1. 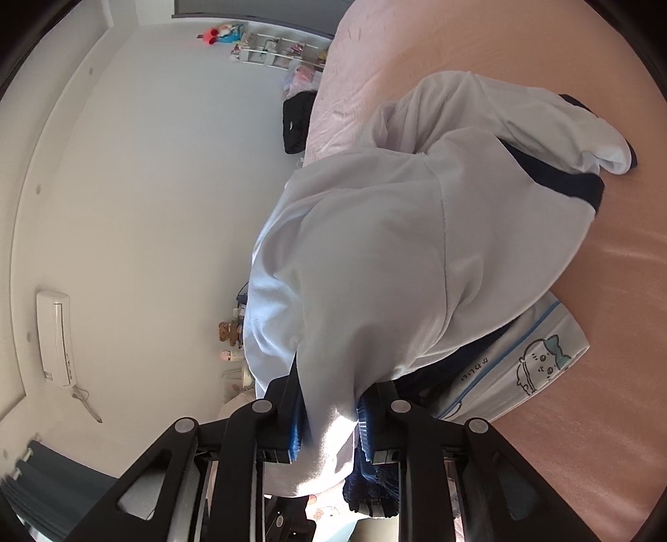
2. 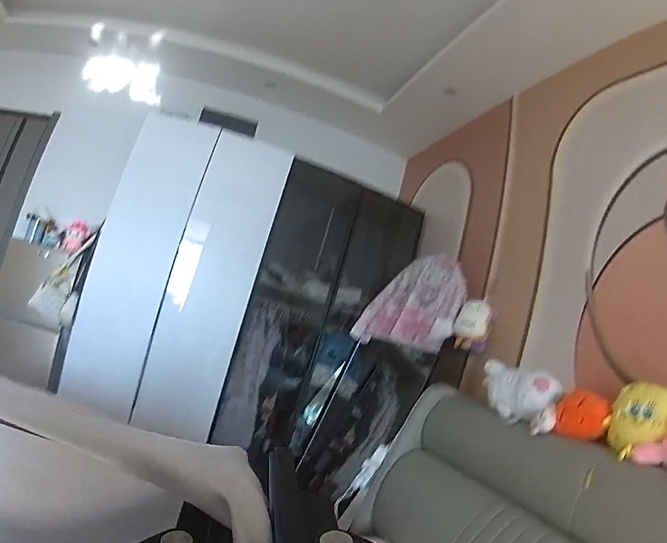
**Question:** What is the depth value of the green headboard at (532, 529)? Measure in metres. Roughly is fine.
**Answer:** 0.8

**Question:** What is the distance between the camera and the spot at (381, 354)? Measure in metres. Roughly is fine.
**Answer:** 2.2

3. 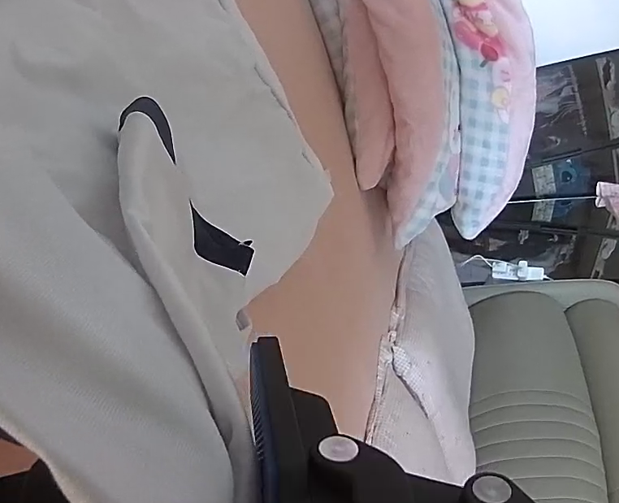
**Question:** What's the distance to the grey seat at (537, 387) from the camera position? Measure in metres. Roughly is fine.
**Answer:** 1.1

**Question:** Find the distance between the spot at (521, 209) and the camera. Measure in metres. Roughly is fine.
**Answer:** 2.2

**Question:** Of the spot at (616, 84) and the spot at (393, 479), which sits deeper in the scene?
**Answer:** spot at (616, 84)

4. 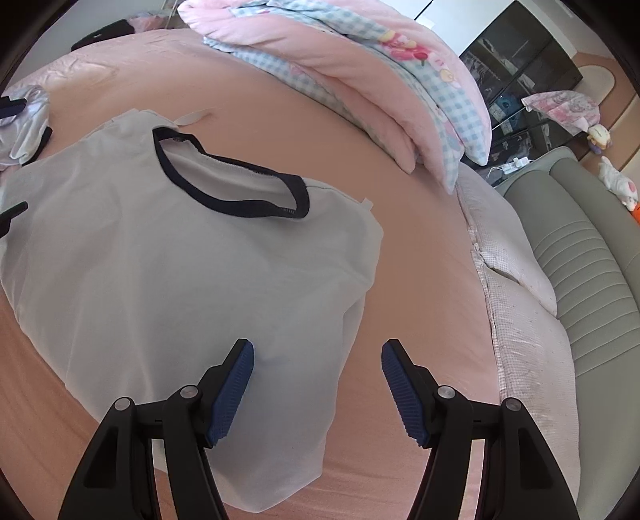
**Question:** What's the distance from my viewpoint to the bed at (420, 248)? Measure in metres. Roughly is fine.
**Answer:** 0.3

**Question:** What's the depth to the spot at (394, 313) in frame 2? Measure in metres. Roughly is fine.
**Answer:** 1.9

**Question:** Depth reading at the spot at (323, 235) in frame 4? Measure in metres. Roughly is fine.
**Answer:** 0.2

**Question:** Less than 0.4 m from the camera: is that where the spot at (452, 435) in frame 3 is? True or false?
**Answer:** false

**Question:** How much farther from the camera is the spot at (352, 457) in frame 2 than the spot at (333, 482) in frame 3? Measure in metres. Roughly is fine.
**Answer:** 2.0

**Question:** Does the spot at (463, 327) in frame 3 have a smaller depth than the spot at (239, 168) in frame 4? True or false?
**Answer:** false

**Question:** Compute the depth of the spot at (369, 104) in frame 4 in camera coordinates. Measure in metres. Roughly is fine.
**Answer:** 0.4

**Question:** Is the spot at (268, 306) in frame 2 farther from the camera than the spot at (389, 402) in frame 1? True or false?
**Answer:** true

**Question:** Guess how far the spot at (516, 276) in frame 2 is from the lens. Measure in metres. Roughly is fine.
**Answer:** 1.4

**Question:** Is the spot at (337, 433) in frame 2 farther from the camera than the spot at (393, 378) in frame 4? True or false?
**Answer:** true

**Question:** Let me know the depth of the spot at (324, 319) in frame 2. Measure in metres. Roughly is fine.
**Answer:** 2.1

